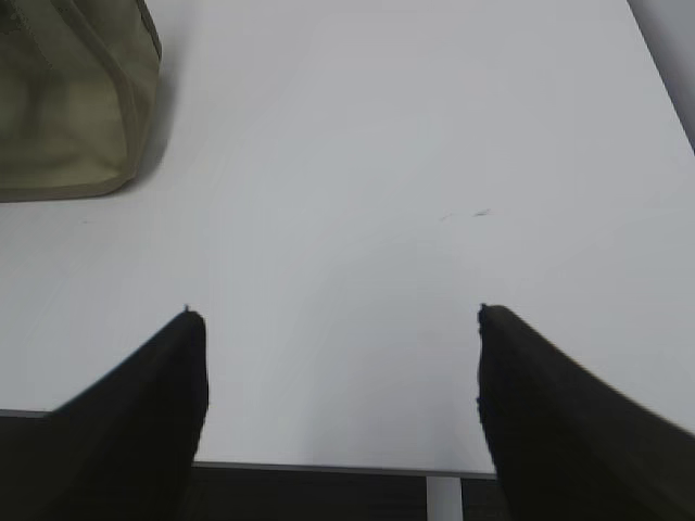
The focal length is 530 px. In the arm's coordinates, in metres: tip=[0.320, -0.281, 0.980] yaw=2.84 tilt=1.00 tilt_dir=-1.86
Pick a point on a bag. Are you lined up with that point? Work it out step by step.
Bag: pixel (80, 60)
Going straight down, the gripper lands at: (348, 491)
Error right in the image ≈ -0.169 m
Error up in the image ≈ 0.250 m
Image right, in the arm's axes = (cos(yaw), sin(yaw)) = (cos(2.84), sin(2.84)) = (-0.955, 0.297)
Image up, in the arm's axes = (-sin(yaw), cos(yaw)) = (-0.297, -0.955)
Move = error right * image right + error up * image up = -0.169 * (-0.955, 0.297) + 0.250 * (-0.297, -0.955) = (0.087, -0.289) m
Target = tip + move = (0.320, -0.281) + (0.087, -0.289) = (0.407, -0.570) m
Distance to move = sqrt(0.087^2 + (-0.289)^2) = 0.302 m
Lined up (within 0.02 m)? 0.302 >= 0.02, so no
